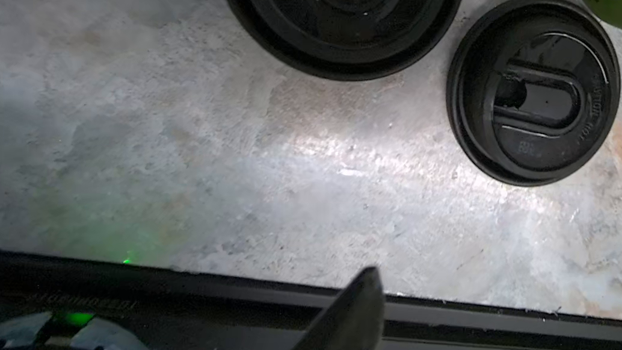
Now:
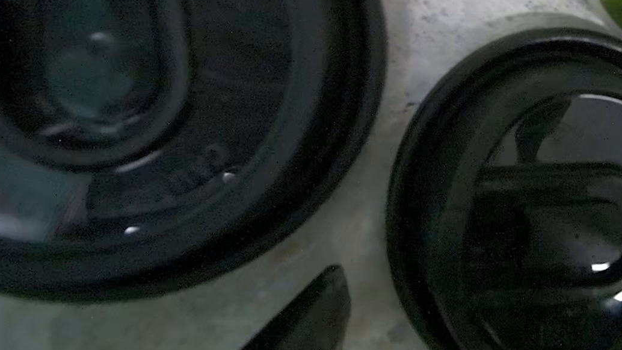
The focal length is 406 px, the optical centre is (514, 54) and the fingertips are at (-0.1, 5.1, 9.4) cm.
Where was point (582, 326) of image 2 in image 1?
[540, 147]
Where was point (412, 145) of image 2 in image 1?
[471, 41]
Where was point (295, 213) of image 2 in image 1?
[413, 58]
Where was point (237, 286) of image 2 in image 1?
[363, 93]
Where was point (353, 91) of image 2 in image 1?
[449, 7]
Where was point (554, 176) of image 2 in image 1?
[542, 71]
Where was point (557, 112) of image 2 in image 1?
[550, 40]
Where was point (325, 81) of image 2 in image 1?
[443, 2]
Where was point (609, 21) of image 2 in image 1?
out of view
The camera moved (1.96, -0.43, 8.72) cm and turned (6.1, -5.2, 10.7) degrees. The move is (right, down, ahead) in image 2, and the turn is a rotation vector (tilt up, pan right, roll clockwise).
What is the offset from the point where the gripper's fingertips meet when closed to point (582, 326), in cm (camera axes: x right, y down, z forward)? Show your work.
Match in image 1: (540, 147)
Lens distortion: small
With the camera's turn undone = (540, 147) rotated by (-6.1, 5.2, -10.7) degrees = (600, 185)
Shift in y = 185 - 326 = -141 px
Pixels from centre = 185 - 54 = 131 px
Depth = (focal length × move down - pixels from centre × move ahead) / shift = (406 × (-0.43) - 131 × 8.72) / (-141) = (-174.58 - 1142.32) / (-141) = -1316.9 / (-141) = 9.3 cm
Right of the camera ≈ 1.6 cm
Down from the camera ≈ 5.9 cm
From the fingertips = (right, down, depth) - fingertips = (1.6, 5.9, 9.3) - (-0.1, 5.1, 9.4) = (1.7, 0.8, -0.1) cm
If I closed now, would that point be between the fingertips? yes
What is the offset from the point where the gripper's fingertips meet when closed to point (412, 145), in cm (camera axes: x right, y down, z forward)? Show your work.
Match in image 1: (471, 41)
Lens distortion: small
With the camera's turn undone = (471, 41) rotated by (-6.1, 5.2, -10.7) degrees = (510, 89)
Shift in x = 510 - 412 = 98 px
Pixels from centre = 510 - 514 = -4 px
Depth = (focal length × move right - pixels from centre × move ahead) / shift = (406 × 1.96 - (-4) × 8.72) / 98 = (795.76 - (-34.88)) / 98 = 830.64 / 98 = 8.5 cm
Right of the camera = (x - centre x) × depth / focal length = (412 - 514) × 8.5 / 406 = -2.1 cm
Down from the camera = (y - centre y) × depth / focal length = (145 - 54) × 8.5 / 406 = 1.9 cm
From the fingertips = (right, down, depth) - fingertips = (-2.1, 1.9, 8.5) - (-0.1, 5.1, 9.4) = (-2.0, -3.2, -0.9) cm
If I closed now, would that point be between the fingertips? no
